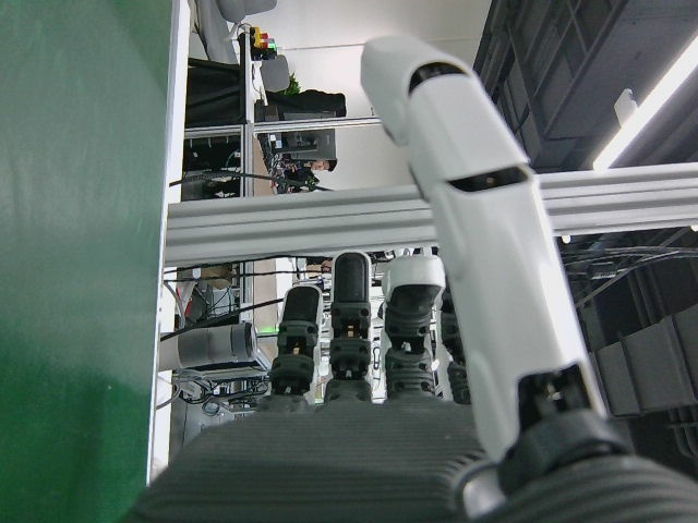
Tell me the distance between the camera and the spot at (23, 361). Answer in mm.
185

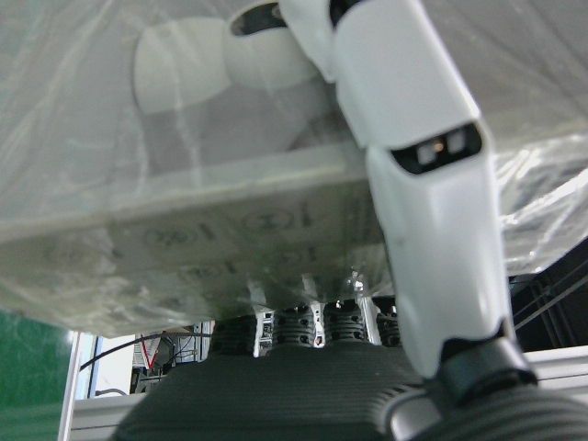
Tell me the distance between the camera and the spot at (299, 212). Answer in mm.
87

